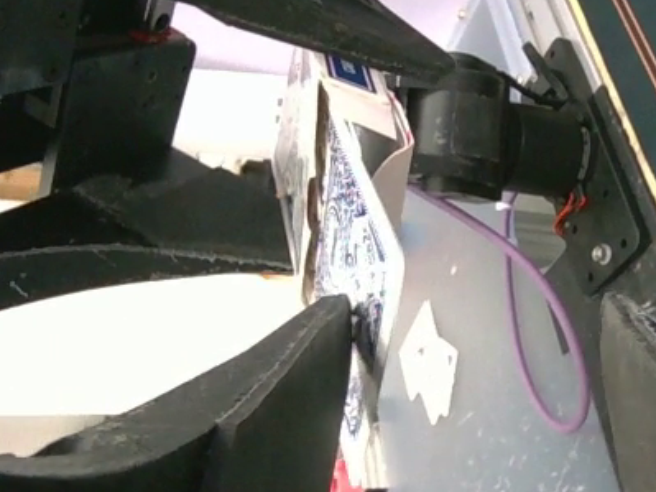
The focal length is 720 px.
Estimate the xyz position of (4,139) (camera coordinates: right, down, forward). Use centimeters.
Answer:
(-8.4, -2.9, 20.9)

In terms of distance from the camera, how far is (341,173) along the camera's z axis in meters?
0.158

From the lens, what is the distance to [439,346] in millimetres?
699

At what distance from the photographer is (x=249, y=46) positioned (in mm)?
746

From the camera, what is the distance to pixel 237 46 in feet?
2.445

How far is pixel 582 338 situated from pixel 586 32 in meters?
0.227

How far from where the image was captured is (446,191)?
1.441ft

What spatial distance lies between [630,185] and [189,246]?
1.074ft

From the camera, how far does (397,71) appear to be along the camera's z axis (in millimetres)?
187

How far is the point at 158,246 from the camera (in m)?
0.208

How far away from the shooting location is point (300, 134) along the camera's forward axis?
20.6 cm

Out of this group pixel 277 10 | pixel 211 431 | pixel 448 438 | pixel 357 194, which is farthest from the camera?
pixel 448 438

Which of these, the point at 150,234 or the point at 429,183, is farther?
the point at 429,183

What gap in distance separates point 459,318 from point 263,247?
0.474 meters

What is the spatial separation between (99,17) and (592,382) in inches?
14.17

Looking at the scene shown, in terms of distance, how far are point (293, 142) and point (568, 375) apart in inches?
13.54

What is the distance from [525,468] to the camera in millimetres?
530

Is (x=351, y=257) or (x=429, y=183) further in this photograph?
(x=429, y=183)

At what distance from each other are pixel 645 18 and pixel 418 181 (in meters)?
0.187

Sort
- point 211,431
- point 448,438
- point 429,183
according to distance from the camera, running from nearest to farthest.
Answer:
1. point 211,431
2. point 429,183
3. point 448,438

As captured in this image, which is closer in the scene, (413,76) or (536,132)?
(413,76)

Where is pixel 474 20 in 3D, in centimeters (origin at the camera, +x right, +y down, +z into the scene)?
(14.5, -22.6, 69.4)

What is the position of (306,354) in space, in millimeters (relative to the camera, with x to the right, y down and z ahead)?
(-3, 17, 118)
